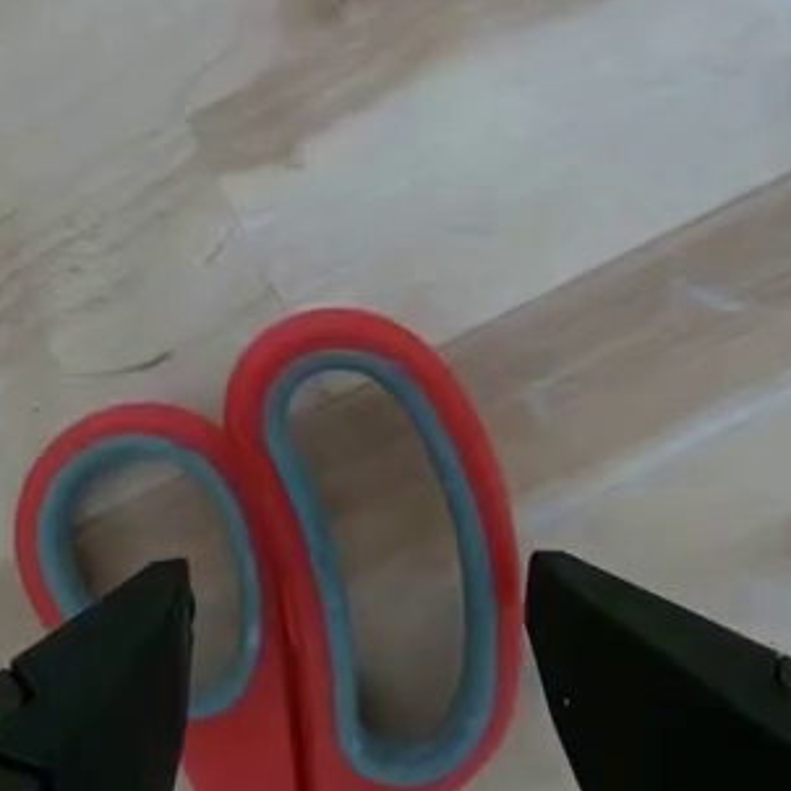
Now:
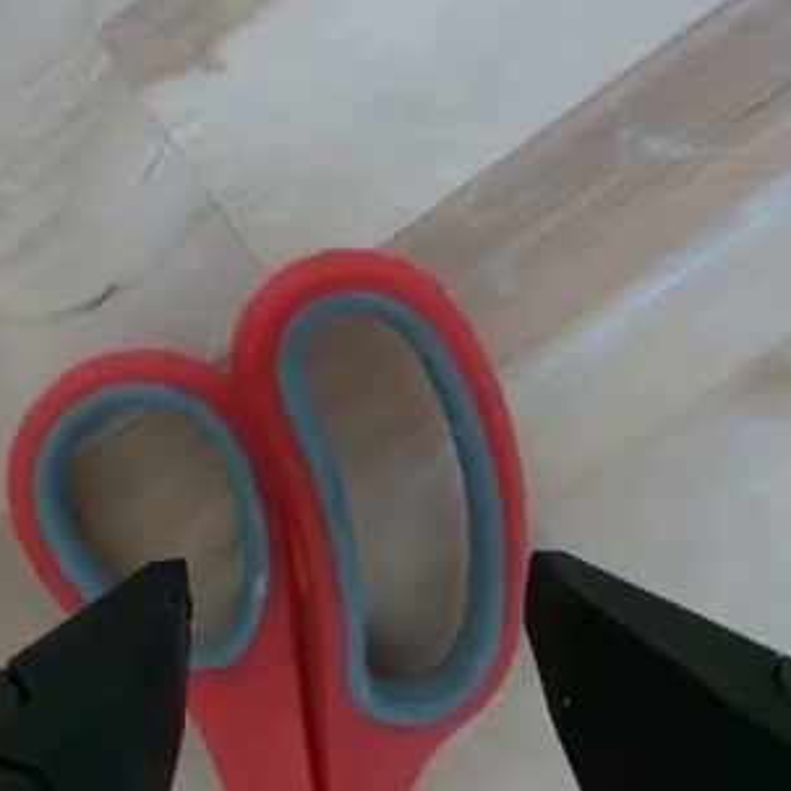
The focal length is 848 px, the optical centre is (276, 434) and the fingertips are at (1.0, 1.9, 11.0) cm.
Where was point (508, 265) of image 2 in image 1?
[549, 392]
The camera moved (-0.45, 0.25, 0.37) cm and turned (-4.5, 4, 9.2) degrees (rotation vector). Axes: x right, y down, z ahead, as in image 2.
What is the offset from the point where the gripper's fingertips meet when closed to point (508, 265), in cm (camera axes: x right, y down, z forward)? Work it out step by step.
In image 1: (549, 392)
Lens distortion: small
With the camera's turn undone = (549, 392) rotated by (4.5, -4, -9.2) degrees = (472, 288)
Shift in x = 472 - 508 = -36 px
Pixels from centre = 472 - 276 = 196 px
Depth = (focal length * move right - pixels from centre * move ahead) / shift = (848 * (-0.45) - 196 * 0.37) / (-36) = (-381.6 - 72.52) / (-36) = -454.12 / (-36) = 12.6 cm
Right of the camera = (x - centre x) * depth / focal length = (508 - 276) * 12.6 / 848 = 3.4 cm
Down from the camera = (y - centre y) * depth / focal length = (265 - 434) * 12.6 / 848 = -2.5 cm
Offset = (right, down, depth) - fingertips = (3.4, -2.5, 12.6) - (1.0, 1.9, 11.0) = (2.4, -4.4, 1.6) cm
If I closed now, would that point be between the fingertips? no
